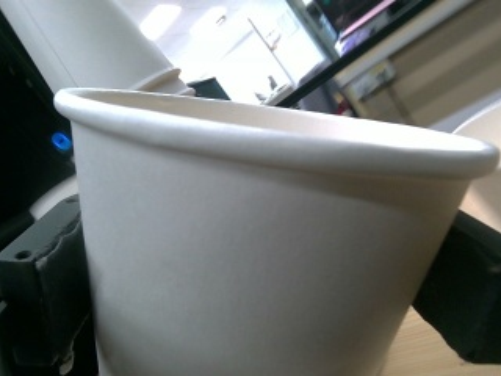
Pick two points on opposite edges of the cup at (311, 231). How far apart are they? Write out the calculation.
Actual span ≈ 6.6 cm
Endpoints: (85, 231), (446, 231)
Apparent span = 446 - 85 = 361 px
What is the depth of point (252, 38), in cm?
445.4
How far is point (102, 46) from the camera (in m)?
0.207
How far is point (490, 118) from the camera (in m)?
0.218
